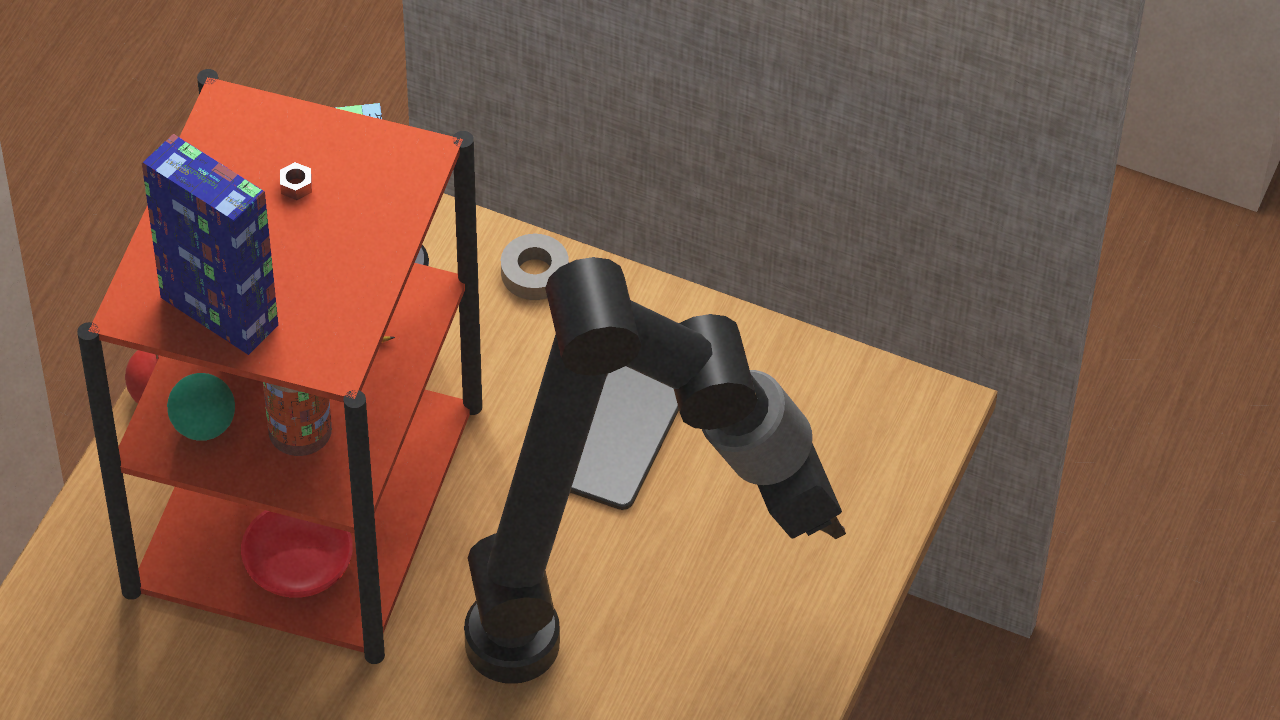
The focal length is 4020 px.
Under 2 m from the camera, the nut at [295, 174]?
nope
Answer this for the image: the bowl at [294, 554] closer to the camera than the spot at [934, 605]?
yep
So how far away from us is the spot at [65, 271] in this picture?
4.82 m
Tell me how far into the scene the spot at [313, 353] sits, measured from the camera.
3.24 m
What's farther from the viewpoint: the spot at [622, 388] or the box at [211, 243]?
the spot at [622, 388]
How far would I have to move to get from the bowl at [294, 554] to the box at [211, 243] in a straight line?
0.51 m
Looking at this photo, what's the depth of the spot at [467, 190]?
3.41 m
